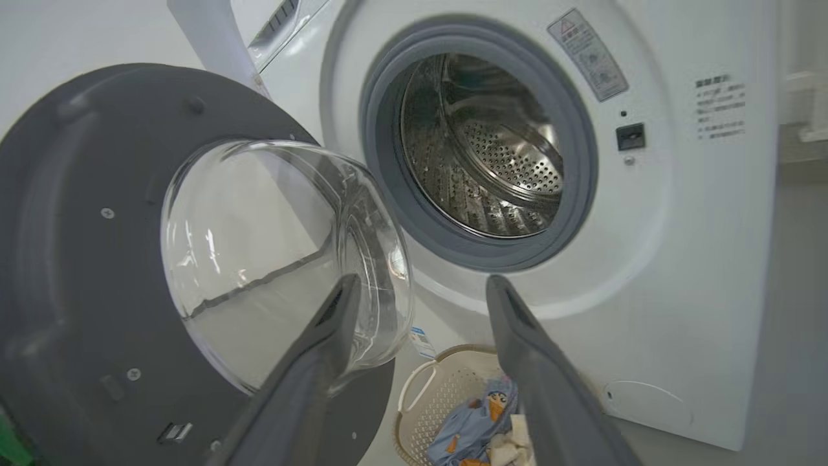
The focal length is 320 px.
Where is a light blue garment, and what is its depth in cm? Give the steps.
Position in the image: (469, 424)
Opposite edges: (454, 409), (493, 436)
Apparent span = sqrt((493 - 454)^2 + (436 - 409)^2) = 47 px
Real span: about 6.6 cm
Distance = focal length * real span / apparent span = 320 * 6.6 / 47 = 44.9 cm
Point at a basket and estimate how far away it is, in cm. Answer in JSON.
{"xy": [464, 366], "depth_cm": 58.6}
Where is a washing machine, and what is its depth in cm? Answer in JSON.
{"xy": [473, 127], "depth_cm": 65.5}
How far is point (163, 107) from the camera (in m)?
0.221
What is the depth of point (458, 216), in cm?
55.3
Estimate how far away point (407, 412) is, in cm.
51.7
